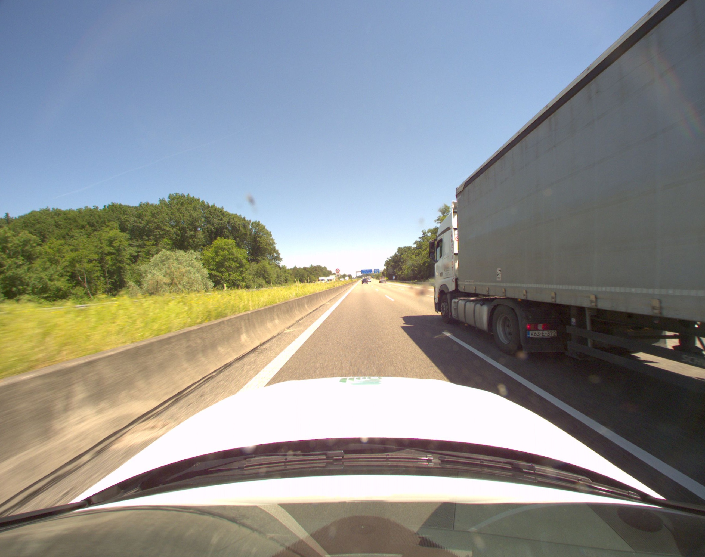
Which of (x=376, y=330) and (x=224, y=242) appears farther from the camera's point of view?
(x=224, y=242)

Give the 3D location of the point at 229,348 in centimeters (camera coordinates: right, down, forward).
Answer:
(-244, 135, 505)

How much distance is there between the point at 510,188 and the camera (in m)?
5.03

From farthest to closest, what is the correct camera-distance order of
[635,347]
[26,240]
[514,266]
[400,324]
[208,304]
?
[26,240], [400,324], [208,304], [514,266], [635,347]

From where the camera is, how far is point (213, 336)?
4.61 m

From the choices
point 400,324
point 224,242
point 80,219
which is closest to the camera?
point 400,324

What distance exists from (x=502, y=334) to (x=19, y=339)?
734 centimetres

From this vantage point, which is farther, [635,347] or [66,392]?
[635,347]

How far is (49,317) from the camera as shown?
3705 millimetres

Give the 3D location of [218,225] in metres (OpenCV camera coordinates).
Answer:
(-41.96, -15.23, 79.45)

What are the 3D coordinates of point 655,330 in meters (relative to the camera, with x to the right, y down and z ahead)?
(3.68, 0.65, 3.26)

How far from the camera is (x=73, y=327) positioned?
3.23 meters

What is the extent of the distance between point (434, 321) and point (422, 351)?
4400 mm

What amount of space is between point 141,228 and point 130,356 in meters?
83.5

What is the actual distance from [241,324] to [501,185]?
6144mm

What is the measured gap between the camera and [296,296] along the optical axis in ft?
40.0

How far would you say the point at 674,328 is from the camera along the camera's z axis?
288 cm

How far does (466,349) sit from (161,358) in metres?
5.39

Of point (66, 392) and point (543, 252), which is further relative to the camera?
point (543, 252)

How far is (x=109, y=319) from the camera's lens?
4.08 meters

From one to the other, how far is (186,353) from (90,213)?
294 ft

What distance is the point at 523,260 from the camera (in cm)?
458

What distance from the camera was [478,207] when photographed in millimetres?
6254
